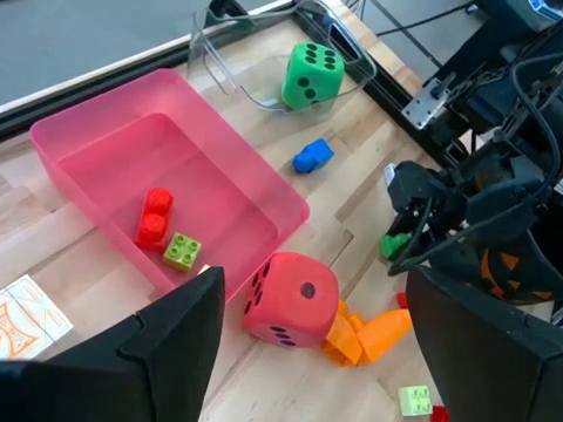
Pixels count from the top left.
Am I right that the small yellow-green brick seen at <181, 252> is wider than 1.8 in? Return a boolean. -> False
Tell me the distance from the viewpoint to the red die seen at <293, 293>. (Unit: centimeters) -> Around 38.4 cm.
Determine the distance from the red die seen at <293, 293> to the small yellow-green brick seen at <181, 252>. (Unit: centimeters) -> Around 13.1 cm.
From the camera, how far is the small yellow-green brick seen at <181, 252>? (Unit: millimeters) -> Around 412 mm.
